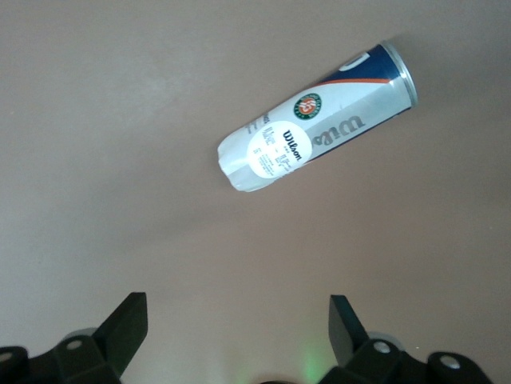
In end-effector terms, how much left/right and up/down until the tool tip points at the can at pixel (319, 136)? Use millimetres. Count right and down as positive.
[74, -109]
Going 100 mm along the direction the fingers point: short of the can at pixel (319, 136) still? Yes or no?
Yes
